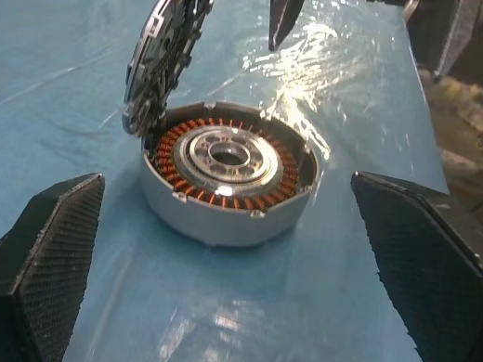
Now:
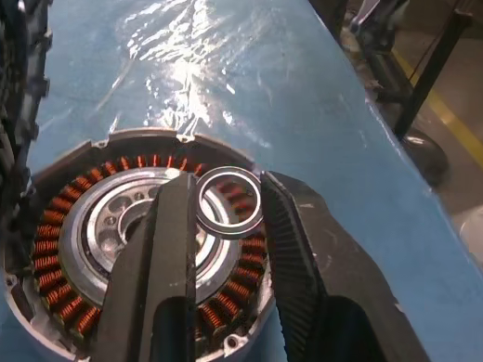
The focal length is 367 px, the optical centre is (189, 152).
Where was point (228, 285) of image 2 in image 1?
[264, 195]
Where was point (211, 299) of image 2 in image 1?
[251, 197]
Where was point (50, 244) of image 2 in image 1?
[168, 146]
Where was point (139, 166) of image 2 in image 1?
[230, 125]
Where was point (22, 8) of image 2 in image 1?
[194, 12]
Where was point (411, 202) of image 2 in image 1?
hidden
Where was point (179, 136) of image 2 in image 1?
[261, 115]
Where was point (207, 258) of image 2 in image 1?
[256, 177]
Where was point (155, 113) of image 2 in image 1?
hidden
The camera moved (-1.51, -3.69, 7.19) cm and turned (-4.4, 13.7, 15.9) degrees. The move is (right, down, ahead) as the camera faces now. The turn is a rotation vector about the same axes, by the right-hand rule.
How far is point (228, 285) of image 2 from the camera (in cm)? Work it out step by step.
Match in image 1: (264, 195)
Lens distortion: small
Corrected for the turn = (264, 195) rotated by (4.4, -13.7, -15.9) degrees = (181, 157)
Disparity in y = 157 - 285 = -128 px
Pixels from centre = 157 - 152 = 5 px
Depth = (focal length · move down - pixels from centre · move ahead) / disparity = (367 · (-3.69) - 5 · 7.19) / (-128) = (-1354.23 - 35.95) / (-128) = -1390.18 / (-128) = 10.9 cm
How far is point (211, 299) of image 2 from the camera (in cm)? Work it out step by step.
Match in image 1: (251, 197)
Lens distortion: small
Corrected for the turn = (251, 197) rotated by (4.4, -13.7, -15.9) degrees = (169, 162)
Disparity in y = 162 - 299 = -137 px
Pixels from centre = 162 - 152 = 10 px
Depth = (focal length · move down - pixels from centre · move ahead) / disparity = (367 · (-3.69) - 10 · 7.19) / (-137) = (-1354.23 - 71.9) / (-137) = -1426.13 / (-137) = 10.4 cm
